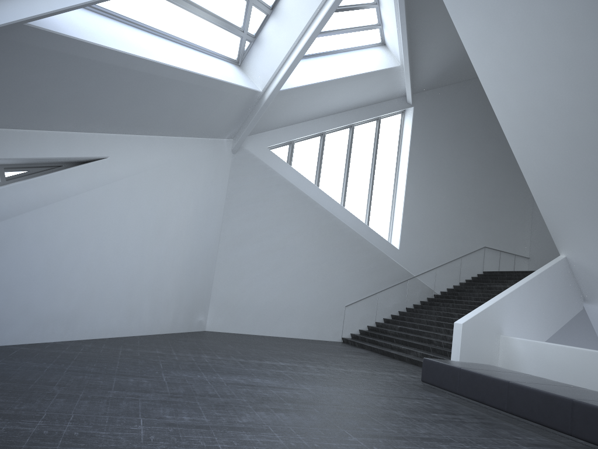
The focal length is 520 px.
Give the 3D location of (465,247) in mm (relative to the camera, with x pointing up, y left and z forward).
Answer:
(-998, -7187, 22401)

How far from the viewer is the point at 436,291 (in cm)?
2129

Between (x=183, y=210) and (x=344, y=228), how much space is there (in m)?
6.98

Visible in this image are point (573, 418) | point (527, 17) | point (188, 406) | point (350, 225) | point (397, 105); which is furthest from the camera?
point (397, 105)

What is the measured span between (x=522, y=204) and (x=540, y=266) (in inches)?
121

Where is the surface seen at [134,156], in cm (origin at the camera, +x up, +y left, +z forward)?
(149, 362, 1135)

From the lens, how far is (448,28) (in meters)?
17.6

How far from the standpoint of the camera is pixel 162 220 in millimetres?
12590

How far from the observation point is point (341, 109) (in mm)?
18684

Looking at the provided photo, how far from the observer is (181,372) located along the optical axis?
25.9 ft

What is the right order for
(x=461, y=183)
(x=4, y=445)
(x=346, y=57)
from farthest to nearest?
(x=461, y=183) > (x=346, y=57) > (x=4, y=445)

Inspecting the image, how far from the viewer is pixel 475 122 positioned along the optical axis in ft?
75.9

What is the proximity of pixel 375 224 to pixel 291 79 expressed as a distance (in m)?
7.20

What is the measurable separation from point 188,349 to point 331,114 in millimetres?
10869

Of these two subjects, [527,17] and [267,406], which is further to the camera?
[527,17]

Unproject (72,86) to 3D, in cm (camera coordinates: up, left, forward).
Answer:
(228, 375, 858)

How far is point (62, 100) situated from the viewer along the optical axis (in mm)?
8688

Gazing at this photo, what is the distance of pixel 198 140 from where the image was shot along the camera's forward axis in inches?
561

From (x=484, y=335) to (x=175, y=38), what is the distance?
10.1 metres

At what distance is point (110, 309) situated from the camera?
1088cm

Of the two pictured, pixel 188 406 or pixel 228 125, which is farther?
pixel 228 125

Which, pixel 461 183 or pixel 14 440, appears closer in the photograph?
pixel 14 440

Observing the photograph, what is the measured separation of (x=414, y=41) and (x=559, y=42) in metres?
7.43
